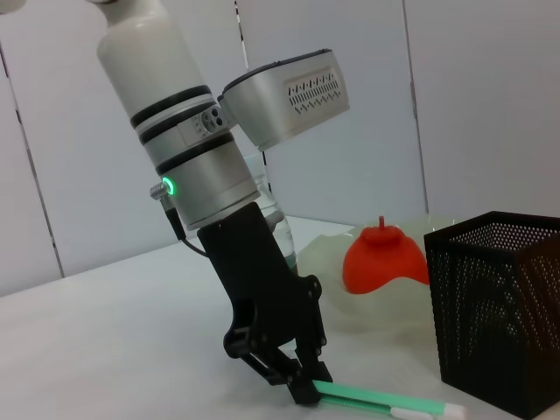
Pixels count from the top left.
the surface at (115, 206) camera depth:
0.902 meters
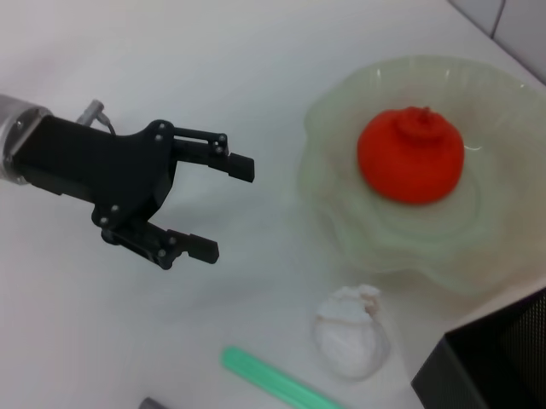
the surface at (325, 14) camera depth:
0.583 meters
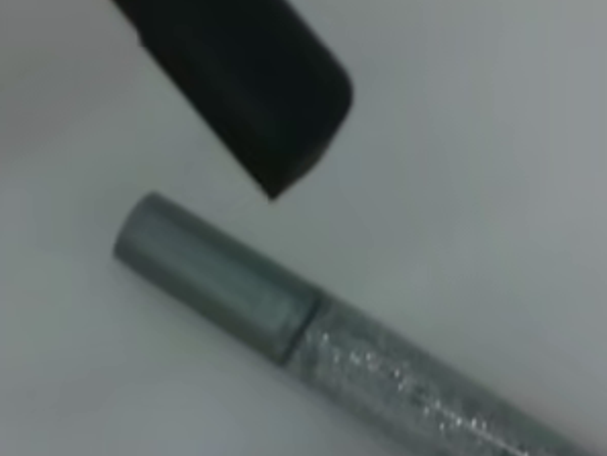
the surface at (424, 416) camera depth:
0.185 meters
